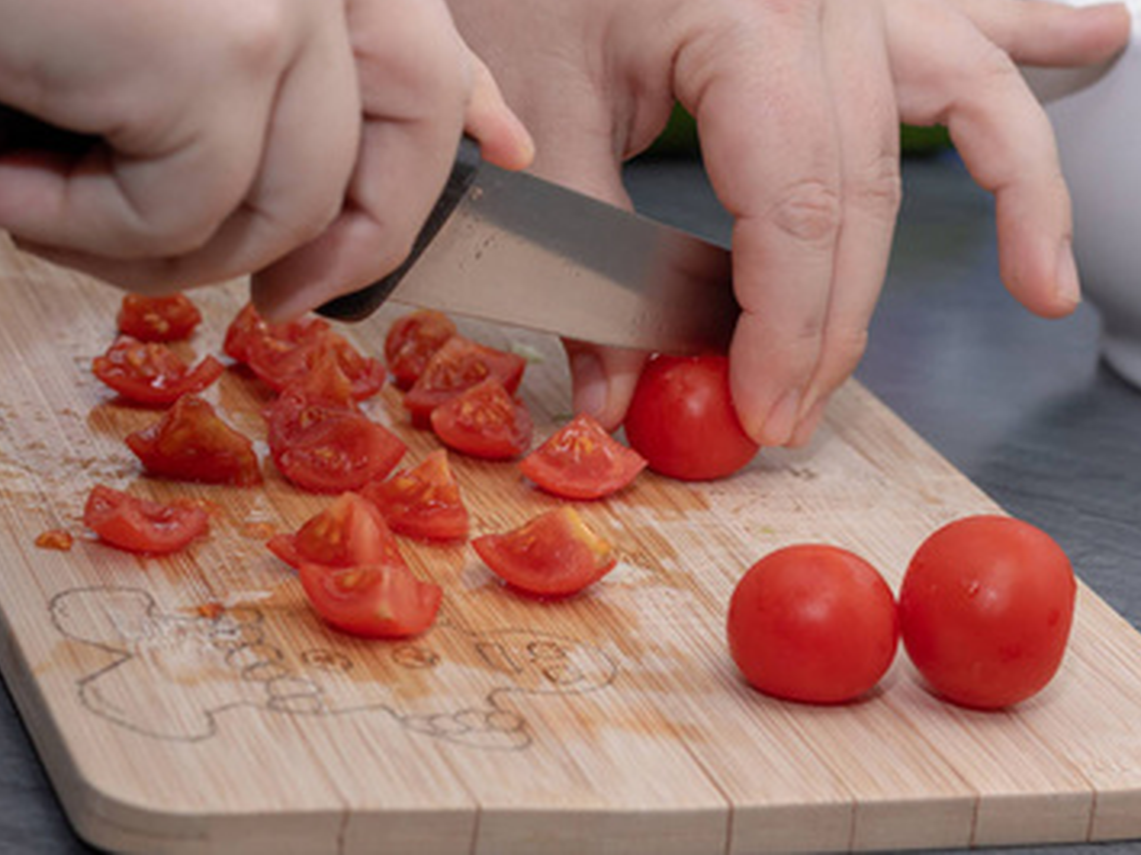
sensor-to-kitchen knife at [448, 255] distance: 0.576 metres
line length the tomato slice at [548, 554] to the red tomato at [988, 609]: 0.087 metres
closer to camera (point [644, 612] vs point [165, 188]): point [165, 188]
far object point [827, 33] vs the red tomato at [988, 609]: point [827, 33]
